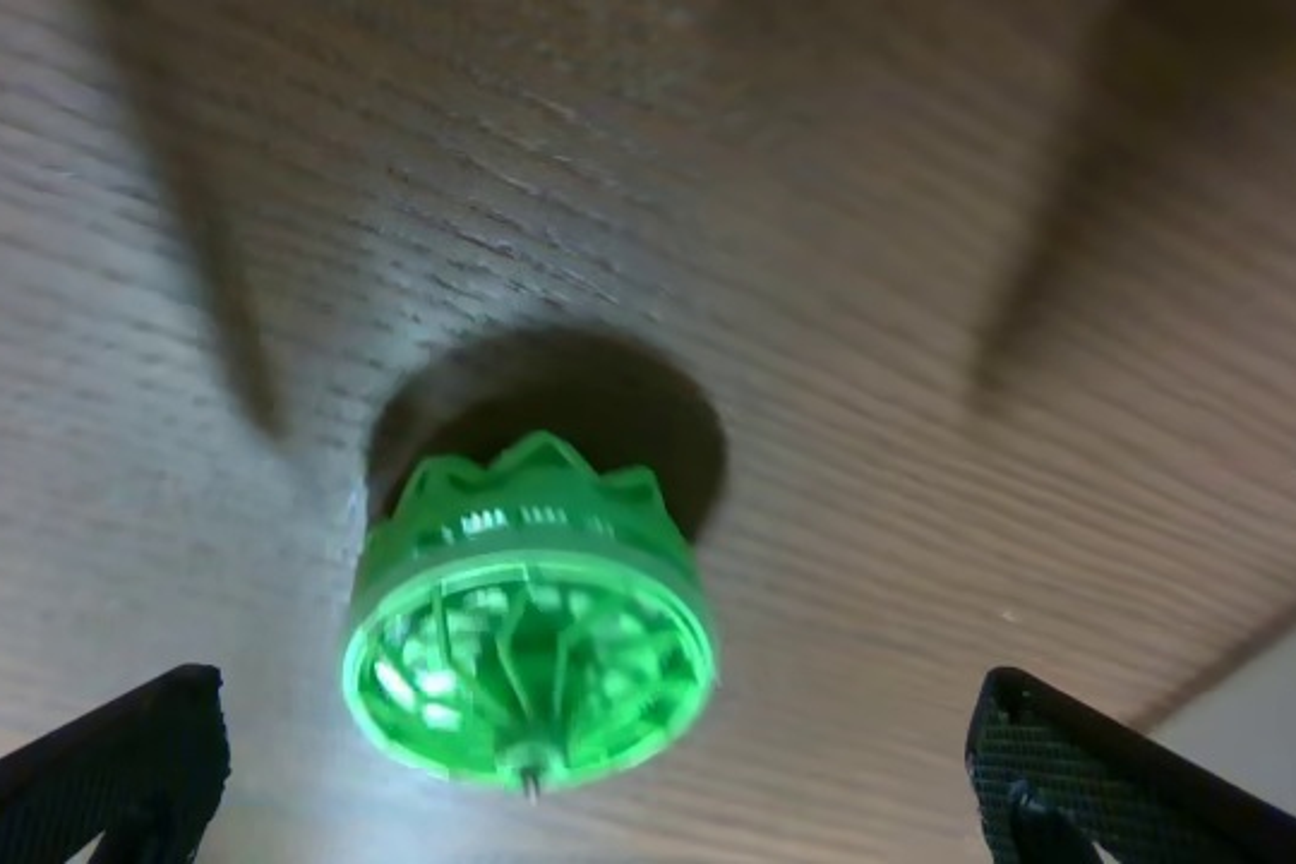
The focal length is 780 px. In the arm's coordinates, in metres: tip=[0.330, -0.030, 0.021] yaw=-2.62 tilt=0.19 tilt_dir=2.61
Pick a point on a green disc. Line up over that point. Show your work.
Green disc: pixel (529, 663)
Where the gripper would land: (578, 704)
Offset right in the image: about -0.006 m
Offset up in the image: about 0.004 m
Image right, in the arm's axes = (cos(yaw), sin(yaw)) = (cos(-2.62), sin(-2.62)) = (-0.867, -0.498)
Image up, in the arm's axes = (-sin(yaw), cos(yaw)) = (0.498, -0.867)
Move = offset right * image right + offset up * image up = -0.006 * (-0.867, -0.498) + 0.004 * (0.498, -0.867) = (0.007, 0.000) m
Goal = tip + move = (0.330, -0.030) + (0.007, 0.000) = (0.337, -0.030) m
Distance to move = sqrt(0.007^2 + 0.000^2) = 0.007 m
Lined up already (within 0.02 m)? 0.007 < 0.02, so yes
